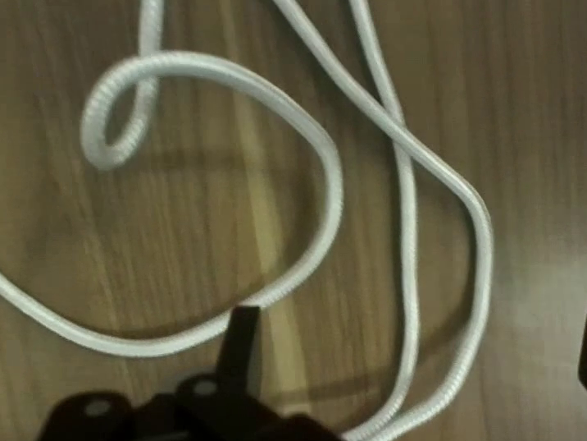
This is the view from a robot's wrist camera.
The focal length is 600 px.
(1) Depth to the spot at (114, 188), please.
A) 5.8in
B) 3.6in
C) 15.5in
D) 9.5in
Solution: D) 9.5in
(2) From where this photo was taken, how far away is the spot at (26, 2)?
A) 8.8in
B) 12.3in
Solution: A) 8.8in
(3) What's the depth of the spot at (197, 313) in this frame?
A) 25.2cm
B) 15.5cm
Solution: A) 25.2cm
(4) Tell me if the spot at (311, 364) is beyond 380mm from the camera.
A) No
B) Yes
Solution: A) No
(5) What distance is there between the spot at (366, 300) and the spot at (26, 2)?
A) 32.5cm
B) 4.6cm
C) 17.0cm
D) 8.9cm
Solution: C) 17.0cm
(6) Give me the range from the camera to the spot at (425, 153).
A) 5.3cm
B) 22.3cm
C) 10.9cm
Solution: B) 22.3cm
